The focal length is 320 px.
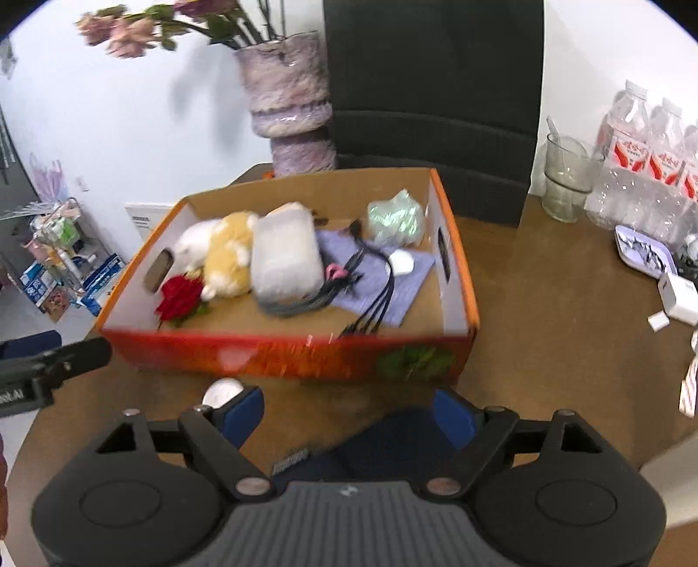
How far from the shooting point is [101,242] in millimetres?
1317

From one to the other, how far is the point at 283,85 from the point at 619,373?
487mm

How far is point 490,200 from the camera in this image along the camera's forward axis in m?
0.343

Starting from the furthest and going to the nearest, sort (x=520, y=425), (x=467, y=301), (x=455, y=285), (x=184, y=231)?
(x=184, y=231)
(x=455, y=285)
(x=467, y=301)
(x=520, y=425)

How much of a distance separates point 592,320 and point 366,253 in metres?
0.244

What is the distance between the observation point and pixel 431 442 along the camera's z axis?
0.625ft

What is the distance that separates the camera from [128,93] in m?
0.536

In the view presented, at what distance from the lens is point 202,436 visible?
73 mm

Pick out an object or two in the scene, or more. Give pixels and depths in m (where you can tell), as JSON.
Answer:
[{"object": "translucent white case", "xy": [284, 255], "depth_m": 0.273}, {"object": "purple vase", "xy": [289, 96], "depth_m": 0.339}, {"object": "pale green packet", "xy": [395, 217], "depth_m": 0.305}, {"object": "orange cardboard box", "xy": [279, 351], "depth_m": 0.215}, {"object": "glass", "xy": [567, 174]}, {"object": "white charger", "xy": [678, 297]}]

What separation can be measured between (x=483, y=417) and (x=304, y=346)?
135 mm

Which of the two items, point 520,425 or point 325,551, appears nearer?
point 325,551

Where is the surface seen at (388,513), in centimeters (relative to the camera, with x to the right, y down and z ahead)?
(0.7, 3.4, 4.8)

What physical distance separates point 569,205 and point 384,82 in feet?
0.914

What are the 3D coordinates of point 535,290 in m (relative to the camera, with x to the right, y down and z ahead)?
(0.187, -0.025, 0.289)

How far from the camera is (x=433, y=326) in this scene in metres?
0.271

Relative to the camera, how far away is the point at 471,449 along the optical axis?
70 millimetres

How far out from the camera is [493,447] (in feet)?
0.228

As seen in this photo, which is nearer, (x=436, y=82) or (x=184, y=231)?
(x=436, y=82)
